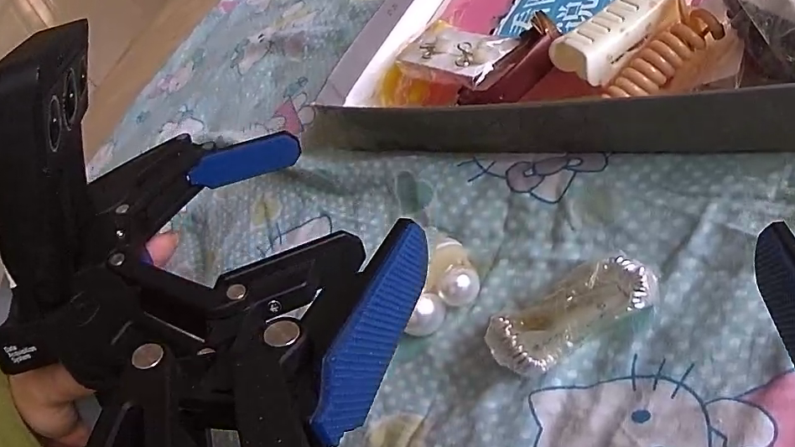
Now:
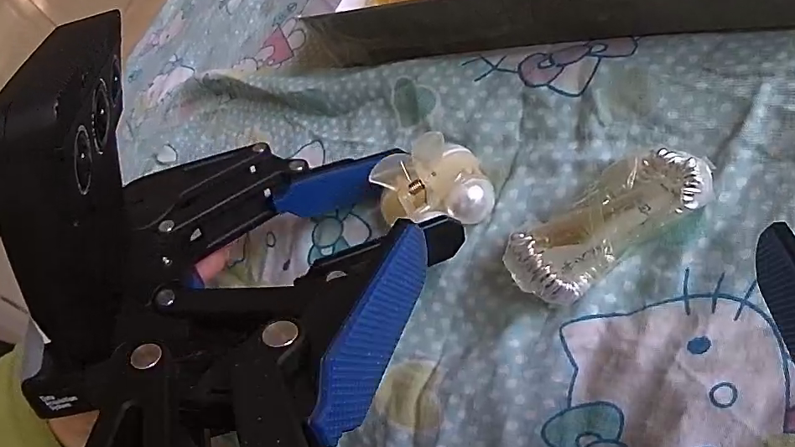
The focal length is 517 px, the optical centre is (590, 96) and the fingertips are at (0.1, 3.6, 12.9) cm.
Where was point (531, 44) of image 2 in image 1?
[517, 152]
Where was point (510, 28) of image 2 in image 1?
[500, 137]
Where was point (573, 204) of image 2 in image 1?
[545, 296]
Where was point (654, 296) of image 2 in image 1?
[607, 374]
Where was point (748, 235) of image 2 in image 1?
[686, 330]
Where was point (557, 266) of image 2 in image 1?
[528, 346]
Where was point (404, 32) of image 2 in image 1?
[407, 129]
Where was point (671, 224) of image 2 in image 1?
[624, 317]
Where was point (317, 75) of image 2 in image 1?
[326, 156]
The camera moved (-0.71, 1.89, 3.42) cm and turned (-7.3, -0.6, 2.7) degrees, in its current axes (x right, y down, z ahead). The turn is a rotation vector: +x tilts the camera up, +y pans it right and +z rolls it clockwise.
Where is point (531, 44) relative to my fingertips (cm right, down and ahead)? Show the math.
Match in image 1: (517, 152)
Lens distortion: small
Without the rotation = (517, 152) rotated by (7.3, 0.6, -2.7) degrees = (524, 89)
Shift in y = 89 - 44 = 45 px
Pixels from centre = 89 - 96 = -7 px
Depth = (focal length * move down - pixels from centre * move ahead) / shift = (517 * 1.89 - (-7) * 3.42) / 45 = (977.13 - (-23.94)) / 45 = 1001.07 / 45 = 22.2 cm
Right of the camera = (x - centre x) * depth / focal length = (531 - 590) * 22.2 / 517 = -2.5 cm
Down from the camera = (y - centre y) * depth / focal length = (44 - 96) * 22.2 / 517 = -2.2 cm
From the fingertips = (right, down, depth) - fingertips = (-2.5, -2.2, 22.2) - (0.1, 3.6, 12.9) = (-2.6, -5.8, 9.3) cm
Would closing now pinch that exact spot? no
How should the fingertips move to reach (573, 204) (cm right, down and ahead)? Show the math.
Match in image 1: (545, 296)
Lens distortion: too large to triangulate
Depth by eye ~ 17.5 cm
Right of the camera = (x - centre x) * depth / focal length = (573 - 590) * 17.5 / 517 = -0.6 cm
Down from the camera = (y - centre y) * depth / focal length = (204 - 96) * 17.5 / 517 = 3.7 cm
From the fingertips = (right, down, depth) - fingertips = (-0.6, 3.7, 17.5) - (0.1, 3.6, 12.9) = (-0.7, 0.1, 4.6) cm
Would closing now pinch that exact spot? no
